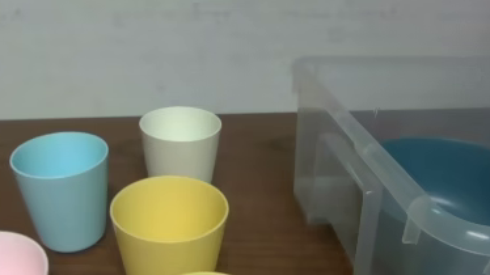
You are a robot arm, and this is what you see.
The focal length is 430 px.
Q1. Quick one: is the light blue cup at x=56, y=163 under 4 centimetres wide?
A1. No

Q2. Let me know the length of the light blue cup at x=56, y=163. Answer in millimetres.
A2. 99 millimetres

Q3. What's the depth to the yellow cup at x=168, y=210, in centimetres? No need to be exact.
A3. 32 centimetres

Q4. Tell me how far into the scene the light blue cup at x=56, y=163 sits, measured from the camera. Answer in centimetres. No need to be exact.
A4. 36 centimetres

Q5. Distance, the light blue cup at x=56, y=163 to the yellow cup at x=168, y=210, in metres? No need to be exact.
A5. 0.11 metres

